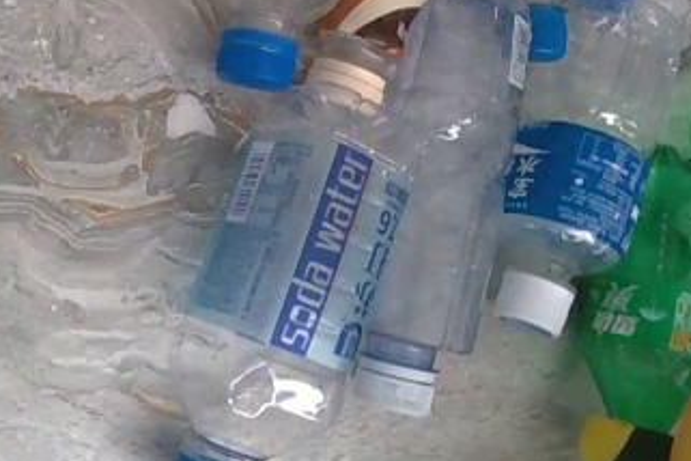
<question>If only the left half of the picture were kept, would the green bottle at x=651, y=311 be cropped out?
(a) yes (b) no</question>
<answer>(a)</answer>
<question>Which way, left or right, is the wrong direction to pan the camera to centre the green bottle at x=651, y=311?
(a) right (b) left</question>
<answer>(b)</answer>
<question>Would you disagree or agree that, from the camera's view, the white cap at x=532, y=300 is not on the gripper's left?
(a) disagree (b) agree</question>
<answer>(b)</answer>
